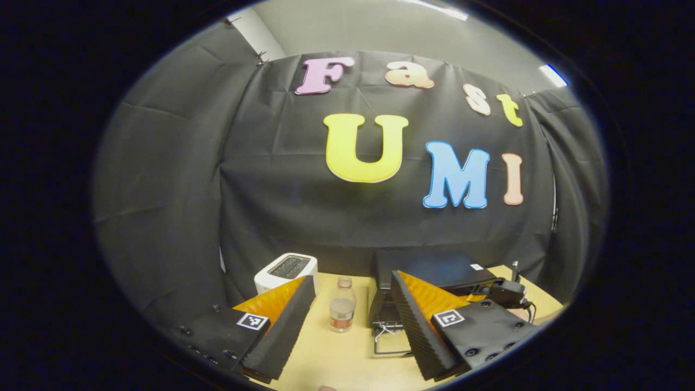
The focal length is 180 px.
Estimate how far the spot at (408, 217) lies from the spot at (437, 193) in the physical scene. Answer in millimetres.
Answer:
about 172 mm
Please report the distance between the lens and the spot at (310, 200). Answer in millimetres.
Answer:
about 681 mm
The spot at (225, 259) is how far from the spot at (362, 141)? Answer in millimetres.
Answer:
about 1000 mm
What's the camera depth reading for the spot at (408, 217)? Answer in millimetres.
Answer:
about 675 mm
